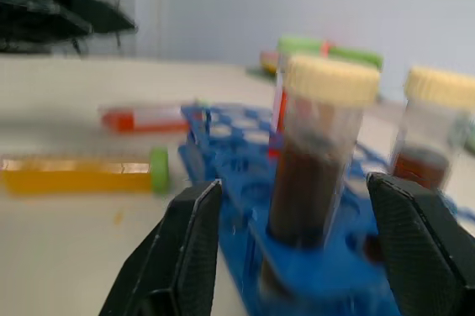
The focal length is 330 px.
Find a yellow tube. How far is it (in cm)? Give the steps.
Position in the image: (36, 175)
Edge pixels: (84, 155), (85, 192)
Size in pixels = √((85 − 84)² + (192 − 155)²) = 37 px
True size ≈ 2.7 cm
Distance from the camera = focal length × true size ÷ size in pixels = 330 × 2.7 ÷ 37 = 24.1 cm
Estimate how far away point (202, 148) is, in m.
0.22
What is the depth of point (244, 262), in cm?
16.9
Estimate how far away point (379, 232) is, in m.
0.09
